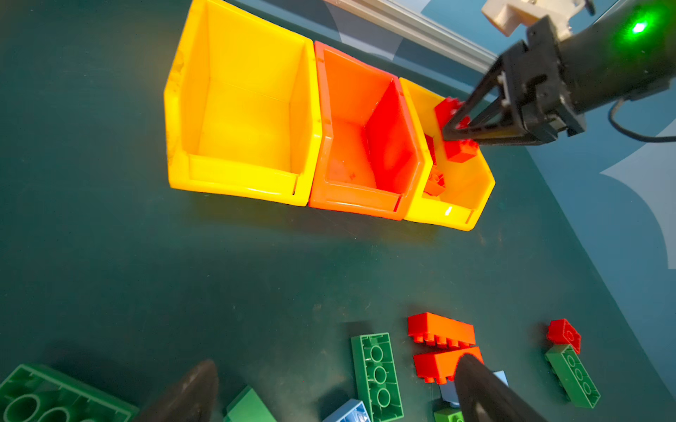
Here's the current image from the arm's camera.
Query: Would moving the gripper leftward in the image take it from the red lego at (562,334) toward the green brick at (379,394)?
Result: yes
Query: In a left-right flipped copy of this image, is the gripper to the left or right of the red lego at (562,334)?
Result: right
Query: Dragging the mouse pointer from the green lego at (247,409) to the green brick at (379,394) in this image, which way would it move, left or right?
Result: right
